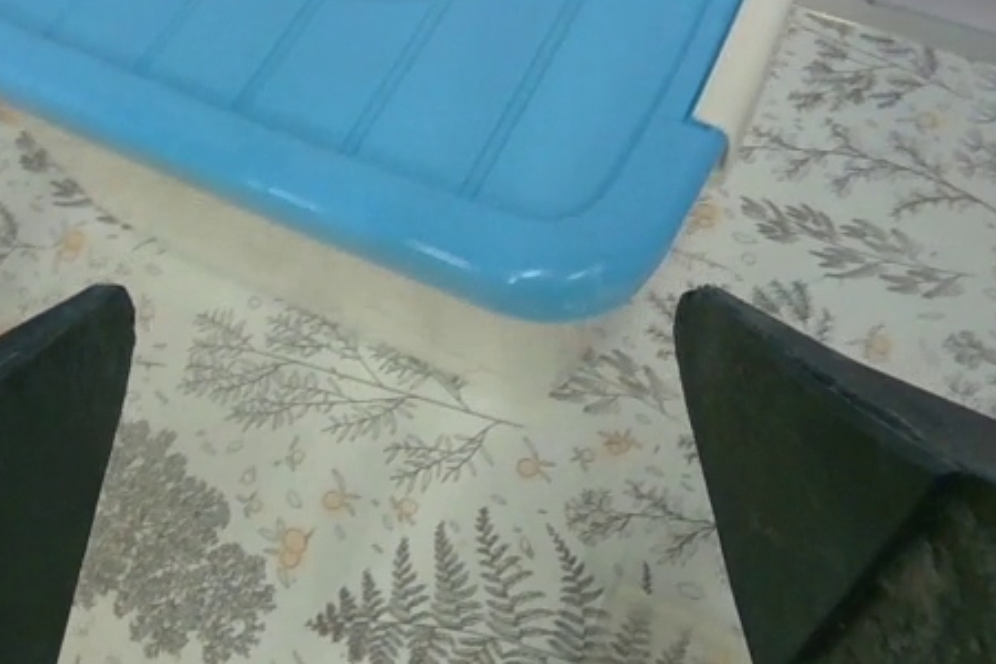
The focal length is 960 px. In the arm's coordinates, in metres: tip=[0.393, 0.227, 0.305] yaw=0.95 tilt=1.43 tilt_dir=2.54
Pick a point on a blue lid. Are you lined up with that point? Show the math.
Blue lid: pixel (441, 116)
Where the gripper would land if it went straight down: (487, 610)
Gap right in the picture ≈ -0.001 m
Gap up in the picture ≈ 0.121 m
Picture right, in the arm's axes = (cos(yaw), sin(yaw)) = (cos(0.95), sin(0.95)) = (0.582, 0.813)
Picture up, in the arm's axes = (-sin(yaw), cos(yaw)) = (-0.813, 0.582)
Move = gap right × picture right + gap up × picture up = -0.001 × (0.582, 0.813) + 0.121 × (-0.813, 0.582) = (-0.099, 0.070) m
Goal = tip + move = (0.393, 0.227) + (-0.099, 0.070) = (0.294, 0.297) m
Distance to move = √((-0.099)² + 0.070²) = 0.121 m
Lined up (within 0.02 m)? 0.121 ≥ 0.02, so no
